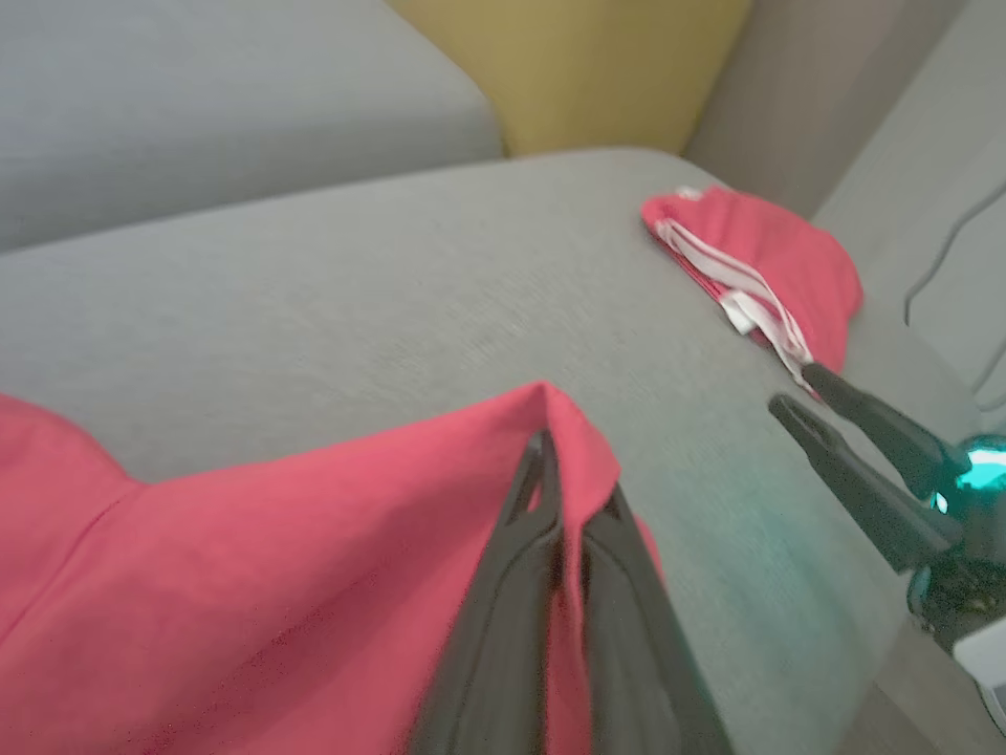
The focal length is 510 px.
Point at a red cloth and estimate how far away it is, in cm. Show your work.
Pixel: (761, 253)
Opposite edges: (678, 191), (847, 337)
Size in the image = √((847 − 678)² + (337 − 191)²) = 223 px
True size ≈ 19.0 cm
Distance = focal length × true size / size in the image = 510 × 19.0 / 223 = 43.5 cm
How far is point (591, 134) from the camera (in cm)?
68.8
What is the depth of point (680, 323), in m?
0.388
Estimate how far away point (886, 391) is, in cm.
43.6
